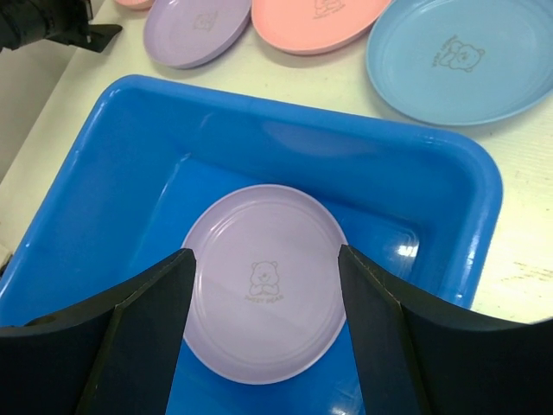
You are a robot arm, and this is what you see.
what depth is the surface at (x=174, y=396) at
[cm] Reply in plain English.
=> Judging by eye, the surface at (x=174, y=396) is 36.7 cm from the camera.
How far is the surface at (x=371, y=170) from where the picture was taken? [cm] Reply in plain English.
=> The depth of the surface at (x=371, y=170) is 28.2 cm.
How far does the camera sit from the surface at (x=157, y=271)? [cm] Reply in plain English.
=> Looking through the camera, the surface at (x=157, y=271) is about 11.4 cm away.
I wonder if the surface at (x=442, y=23) is further away from the camera than the surface at (x=228, y=114).
=> yes
I'd like the distance from the camera to the surface at (x=120, y=335). [cm] Reply in plain English.
=> Measured from the camera, the surface at (x=120, y=335) is 7.9 cm away.
